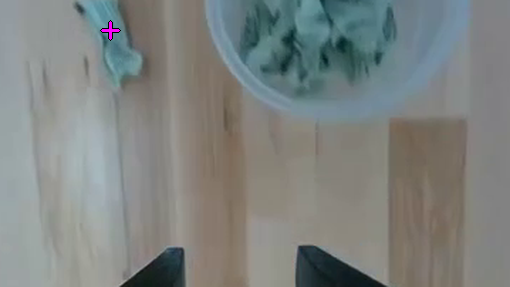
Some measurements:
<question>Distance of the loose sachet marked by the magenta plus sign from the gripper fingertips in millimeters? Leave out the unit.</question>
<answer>205</answer>
